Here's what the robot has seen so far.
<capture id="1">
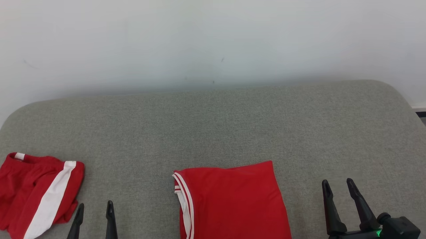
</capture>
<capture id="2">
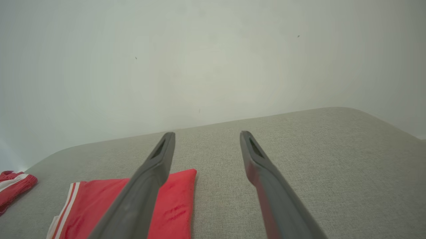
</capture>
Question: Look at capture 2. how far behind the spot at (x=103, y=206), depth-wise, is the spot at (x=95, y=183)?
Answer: With the spot at (x=103, y=206) set to zero depth, the spot at (x=95, y=183) sits at 4.9 centimetres.

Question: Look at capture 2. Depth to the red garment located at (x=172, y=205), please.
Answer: The depth of the red garment located at (x=172, y=205) is 21.9 centimetres.

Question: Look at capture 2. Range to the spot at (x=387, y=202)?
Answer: The camera sees the spot at (x=387, y=202) at a depth of 18.9 centimetres.

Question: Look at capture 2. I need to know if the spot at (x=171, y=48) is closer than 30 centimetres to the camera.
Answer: No

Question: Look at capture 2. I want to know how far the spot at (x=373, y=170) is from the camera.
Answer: From the lens, the spot at (x=373, y=170) is about 23.1 centimetres away.

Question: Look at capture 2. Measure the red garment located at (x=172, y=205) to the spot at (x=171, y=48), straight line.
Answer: The spot at (x=171, y=48) lies at a distance from the red garment located at (x=172, y=205) of about 53.5 centimetres.

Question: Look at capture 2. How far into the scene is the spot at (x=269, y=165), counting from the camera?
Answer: The distance from the camera to the spot at (x=269, y=165) comes out to 8.0 centimetres.

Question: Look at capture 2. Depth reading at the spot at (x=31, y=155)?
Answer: Seen from the camera, the spot at (x=31, y=155) lies at a depth of 86.1 centimetres.

